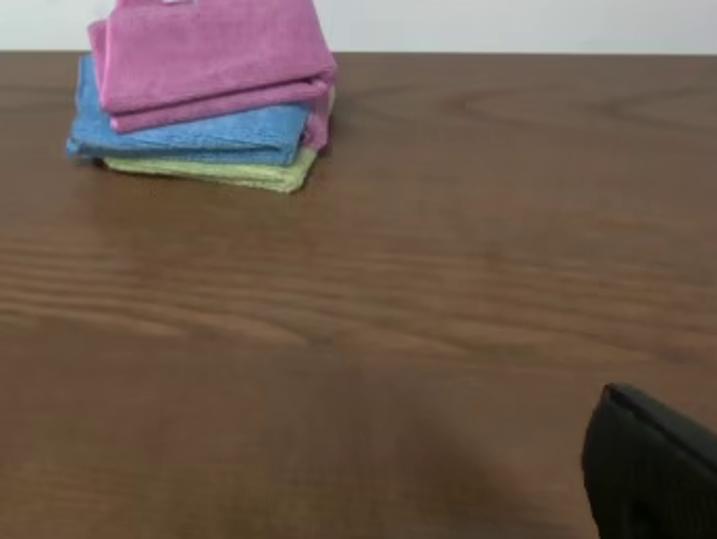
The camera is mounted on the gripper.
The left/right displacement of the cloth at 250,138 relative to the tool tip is 1.2 centimetres left.
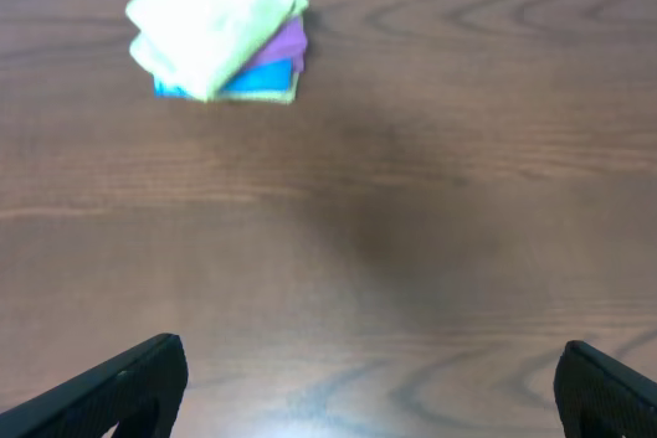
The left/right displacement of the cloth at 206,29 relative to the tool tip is 16.1 centimetres left.
